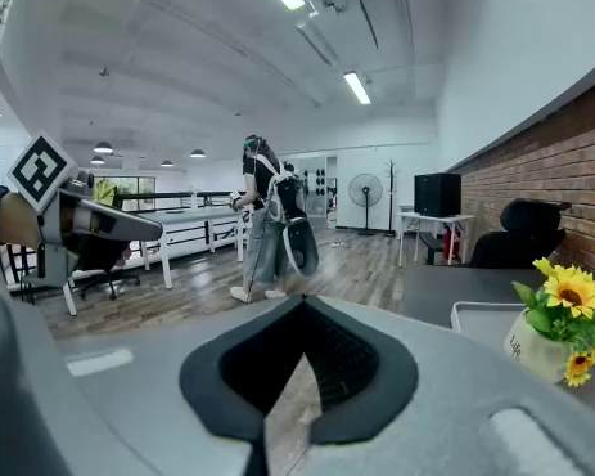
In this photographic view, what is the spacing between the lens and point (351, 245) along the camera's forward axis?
342.0 centimetres

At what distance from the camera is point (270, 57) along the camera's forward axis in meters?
2.31

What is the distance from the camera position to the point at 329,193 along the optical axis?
4.73m

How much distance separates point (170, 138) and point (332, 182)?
4563 mm

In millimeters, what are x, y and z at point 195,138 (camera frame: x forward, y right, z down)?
(4421, -2742, -2552)

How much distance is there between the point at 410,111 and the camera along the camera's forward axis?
3.06 meters

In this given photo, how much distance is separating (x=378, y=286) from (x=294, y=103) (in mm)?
4262

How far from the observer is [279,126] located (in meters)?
4.45

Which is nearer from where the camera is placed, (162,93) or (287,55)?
(287,55)

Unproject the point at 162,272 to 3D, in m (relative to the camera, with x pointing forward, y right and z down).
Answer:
(2.158, -1.639, 0.462)

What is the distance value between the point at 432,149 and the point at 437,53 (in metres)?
1.83

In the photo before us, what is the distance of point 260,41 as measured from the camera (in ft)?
6.36

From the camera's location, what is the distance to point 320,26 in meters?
1.48

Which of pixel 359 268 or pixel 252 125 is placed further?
pixel 252 125

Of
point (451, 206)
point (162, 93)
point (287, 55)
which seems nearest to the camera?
point (451, 206)

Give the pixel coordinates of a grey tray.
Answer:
(485, 318)

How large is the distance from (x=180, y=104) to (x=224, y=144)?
1454 mm

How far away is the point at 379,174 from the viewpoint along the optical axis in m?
3.76
